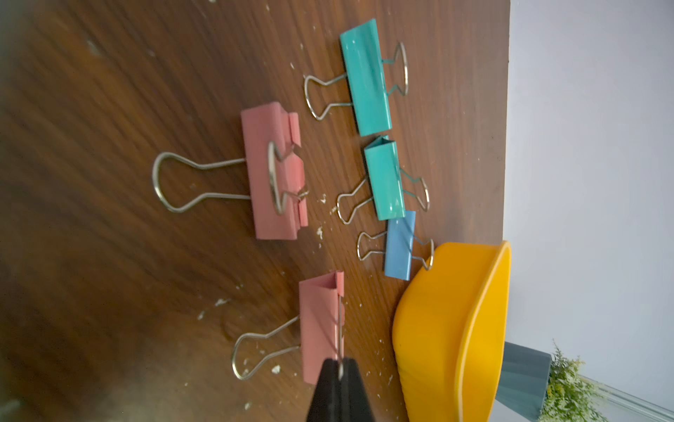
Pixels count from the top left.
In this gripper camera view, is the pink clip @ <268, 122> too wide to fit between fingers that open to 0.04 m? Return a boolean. False
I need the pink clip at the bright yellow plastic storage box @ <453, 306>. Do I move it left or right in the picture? Right
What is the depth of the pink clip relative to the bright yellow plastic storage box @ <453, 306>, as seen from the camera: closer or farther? Closer
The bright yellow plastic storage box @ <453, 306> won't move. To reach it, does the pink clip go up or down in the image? Down
